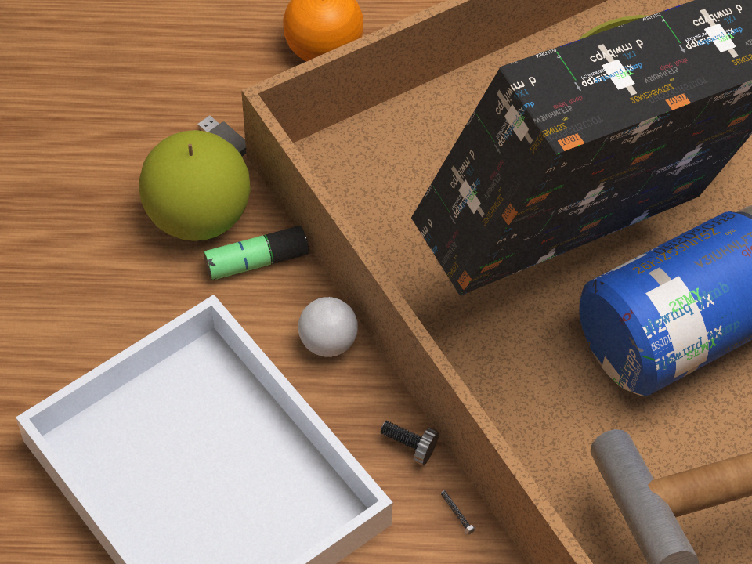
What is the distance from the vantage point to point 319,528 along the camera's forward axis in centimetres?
110.2

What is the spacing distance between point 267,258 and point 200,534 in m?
0.21

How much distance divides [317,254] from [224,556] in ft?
0.76

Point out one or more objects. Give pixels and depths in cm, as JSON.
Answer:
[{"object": "battery", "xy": [256, 252], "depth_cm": 119.7}, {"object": "box", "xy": [591, 140], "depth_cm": 96.8}]

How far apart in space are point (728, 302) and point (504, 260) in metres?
0.15

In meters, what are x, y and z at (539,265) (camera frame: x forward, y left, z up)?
(1.214, -0.114, 0.011)

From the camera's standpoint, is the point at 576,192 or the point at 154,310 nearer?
the point at 576,192

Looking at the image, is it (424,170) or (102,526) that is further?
(424,170)

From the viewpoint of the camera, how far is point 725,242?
1.13 meters

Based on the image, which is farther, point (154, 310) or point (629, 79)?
point (154, 310)

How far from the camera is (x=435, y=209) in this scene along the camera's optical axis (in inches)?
42.65

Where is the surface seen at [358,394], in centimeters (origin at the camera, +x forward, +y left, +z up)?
(115.9, 1.2, -7.5)

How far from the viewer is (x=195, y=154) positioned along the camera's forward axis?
3.865ft

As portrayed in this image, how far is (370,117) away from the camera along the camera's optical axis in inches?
50.57

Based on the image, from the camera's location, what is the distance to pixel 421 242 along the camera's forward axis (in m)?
1.22

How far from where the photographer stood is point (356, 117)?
128.4cm

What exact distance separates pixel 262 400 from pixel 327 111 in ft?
0.77

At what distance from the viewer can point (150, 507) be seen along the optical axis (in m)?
1.11
